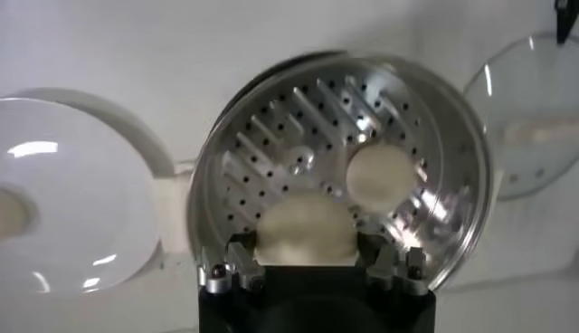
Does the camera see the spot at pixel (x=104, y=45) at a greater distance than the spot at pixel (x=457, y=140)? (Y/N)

Y

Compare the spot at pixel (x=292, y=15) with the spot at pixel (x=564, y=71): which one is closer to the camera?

spot at pixel (x=292, y=15)

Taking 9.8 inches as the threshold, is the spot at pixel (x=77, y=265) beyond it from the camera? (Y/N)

Y

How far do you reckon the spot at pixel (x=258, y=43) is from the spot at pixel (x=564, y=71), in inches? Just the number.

20.2

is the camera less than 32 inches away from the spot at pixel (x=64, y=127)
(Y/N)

Y

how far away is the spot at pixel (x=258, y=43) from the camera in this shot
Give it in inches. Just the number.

16.5

